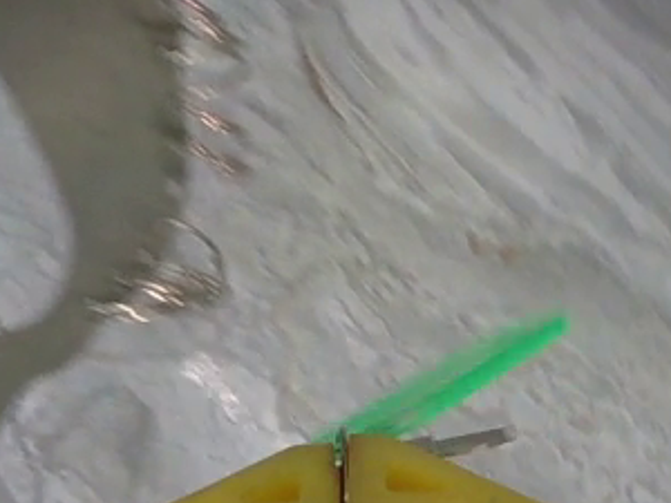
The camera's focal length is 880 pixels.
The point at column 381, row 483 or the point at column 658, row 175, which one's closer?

The point at column 381, row 483

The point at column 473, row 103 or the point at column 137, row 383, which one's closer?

The point at column 473, row 103

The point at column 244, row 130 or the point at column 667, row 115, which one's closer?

The point at column 667, row 115

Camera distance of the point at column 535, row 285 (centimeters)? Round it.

19 cm

